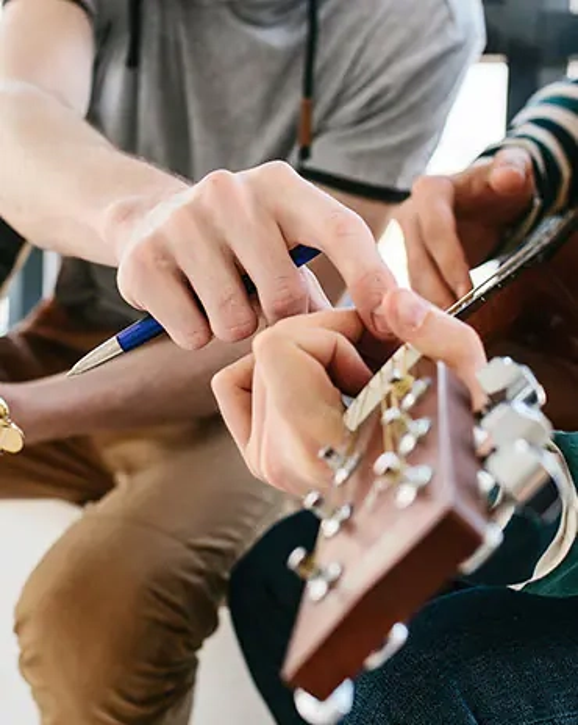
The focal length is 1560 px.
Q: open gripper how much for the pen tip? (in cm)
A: 0.8 cm.
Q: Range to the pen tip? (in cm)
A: 76.3 cm.
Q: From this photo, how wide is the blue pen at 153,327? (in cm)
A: 1.0 cm.
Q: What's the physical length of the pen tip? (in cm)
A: 2.8 cm.
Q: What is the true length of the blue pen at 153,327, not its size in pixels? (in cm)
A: 12.5 cm.
